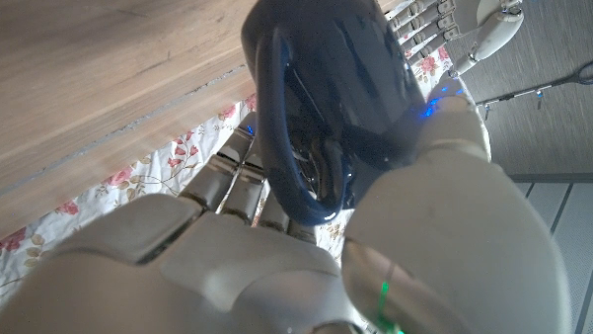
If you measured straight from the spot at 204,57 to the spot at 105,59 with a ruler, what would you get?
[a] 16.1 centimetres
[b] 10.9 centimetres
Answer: b
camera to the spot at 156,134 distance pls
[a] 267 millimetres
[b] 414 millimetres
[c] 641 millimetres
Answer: b
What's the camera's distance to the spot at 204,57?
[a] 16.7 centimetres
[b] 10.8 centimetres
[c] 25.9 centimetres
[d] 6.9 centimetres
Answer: c
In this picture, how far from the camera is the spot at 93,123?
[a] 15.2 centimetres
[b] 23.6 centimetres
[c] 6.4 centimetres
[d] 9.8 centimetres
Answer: b
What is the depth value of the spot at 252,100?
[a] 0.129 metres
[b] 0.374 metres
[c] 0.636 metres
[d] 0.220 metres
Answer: c
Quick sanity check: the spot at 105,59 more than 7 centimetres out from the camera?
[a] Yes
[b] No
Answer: a
